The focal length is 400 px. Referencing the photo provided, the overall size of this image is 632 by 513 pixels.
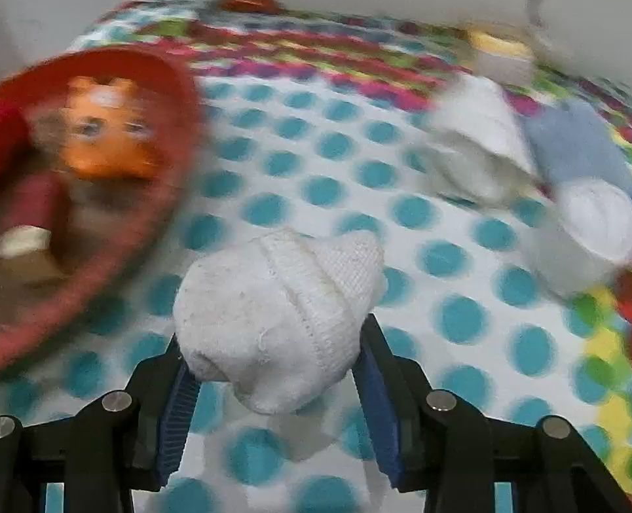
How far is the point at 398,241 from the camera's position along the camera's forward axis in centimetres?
19.7

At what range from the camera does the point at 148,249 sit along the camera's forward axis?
0.197 meters

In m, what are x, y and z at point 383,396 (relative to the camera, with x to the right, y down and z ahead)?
(0.015, 0.031, 0.084)

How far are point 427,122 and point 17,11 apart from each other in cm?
83.0

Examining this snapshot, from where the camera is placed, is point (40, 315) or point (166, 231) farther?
point (166, 231)

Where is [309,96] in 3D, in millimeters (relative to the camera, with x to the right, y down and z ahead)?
(-3, -116, 277)

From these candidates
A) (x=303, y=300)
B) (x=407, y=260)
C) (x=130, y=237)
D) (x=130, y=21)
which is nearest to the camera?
(x=303, y=300)

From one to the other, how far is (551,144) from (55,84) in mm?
412

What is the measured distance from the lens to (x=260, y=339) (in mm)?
91

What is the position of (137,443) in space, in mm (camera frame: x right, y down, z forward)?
(-33, 37, 66)

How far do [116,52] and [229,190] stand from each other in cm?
18.9

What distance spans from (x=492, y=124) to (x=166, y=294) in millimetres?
183

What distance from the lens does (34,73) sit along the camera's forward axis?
28.6 centimetres

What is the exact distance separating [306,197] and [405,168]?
0.203 ft

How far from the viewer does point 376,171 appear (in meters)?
0.227

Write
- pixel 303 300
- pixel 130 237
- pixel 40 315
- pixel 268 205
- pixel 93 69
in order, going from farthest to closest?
pixel 93 69, pixel 268 205, pixel 130 237, pixel 40 315, pixel 303 300

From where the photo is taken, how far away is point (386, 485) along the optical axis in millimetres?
131

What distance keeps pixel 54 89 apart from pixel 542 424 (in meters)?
0.423

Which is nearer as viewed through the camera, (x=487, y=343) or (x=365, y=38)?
(x=487, y=343)

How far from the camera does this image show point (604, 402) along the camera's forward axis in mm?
139

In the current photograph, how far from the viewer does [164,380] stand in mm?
83

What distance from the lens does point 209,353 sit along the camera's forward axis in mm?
90
